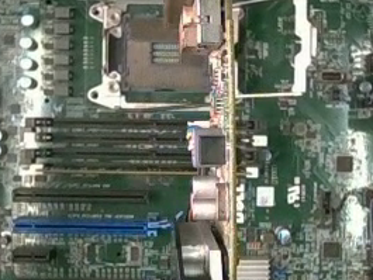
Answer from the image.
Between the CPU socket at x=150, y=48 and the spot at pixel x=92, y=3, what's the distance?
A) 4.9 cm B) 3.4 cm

A

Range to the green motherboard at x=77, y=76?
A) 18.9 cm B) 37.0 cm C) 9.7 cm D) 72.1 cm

B

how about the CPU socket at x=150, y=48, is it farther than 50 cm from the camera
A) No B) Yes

A

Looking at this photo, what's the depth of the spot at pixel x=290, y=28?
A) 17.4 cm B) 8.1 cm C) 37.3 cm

C

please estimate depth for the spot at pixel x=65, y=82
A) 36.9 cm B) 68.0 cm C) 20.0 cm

A

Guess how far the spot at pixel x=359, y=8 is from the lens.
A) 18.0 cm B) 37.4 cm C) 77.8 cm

B

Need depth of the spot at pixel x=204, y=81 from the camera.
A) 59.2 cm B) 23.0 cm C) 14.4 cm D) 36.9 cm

D

